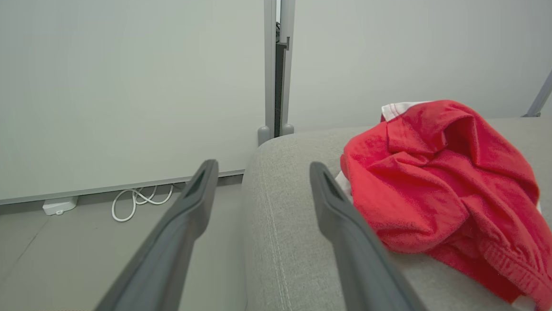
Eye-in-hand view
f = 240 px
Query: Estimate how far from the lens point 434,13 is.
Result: Close to 65.4 cm.
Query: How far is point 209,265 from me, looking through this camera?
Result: Looks like 59.9 cm.
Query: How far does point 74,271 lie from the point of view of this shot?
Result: Close to 56.6 cm.
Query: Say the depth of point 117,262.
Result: It's roughly 59.6 cm from the lens.
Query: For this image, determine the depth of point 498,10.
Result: Depth: 68.4 cm.
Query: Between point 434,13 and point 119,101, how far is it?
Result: Looks like 90.9 cm.
